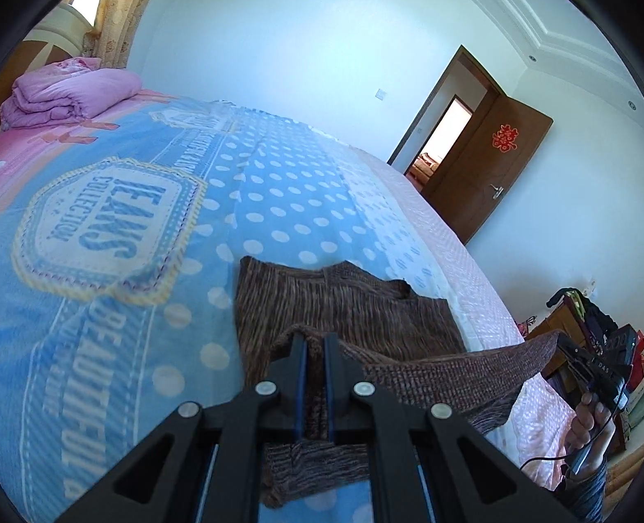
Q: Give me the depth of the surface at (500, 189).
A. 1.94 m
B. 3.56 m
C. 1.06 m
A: A.
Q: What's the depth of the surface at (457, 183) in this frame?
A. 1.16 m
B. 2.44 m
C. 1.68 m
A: B.
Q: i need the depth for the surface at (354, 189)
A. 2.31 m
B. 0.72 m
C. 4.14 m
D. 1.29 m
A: B.
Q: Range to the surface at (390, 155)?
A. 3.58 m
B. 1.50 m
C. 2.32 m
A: C.
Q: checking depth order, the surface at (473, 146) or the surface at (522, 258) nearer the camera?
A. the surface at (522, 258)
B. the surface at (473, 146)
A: A.
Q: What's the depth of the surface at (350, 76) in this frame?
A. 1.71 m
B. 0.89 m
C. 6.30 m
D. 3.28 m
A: A.
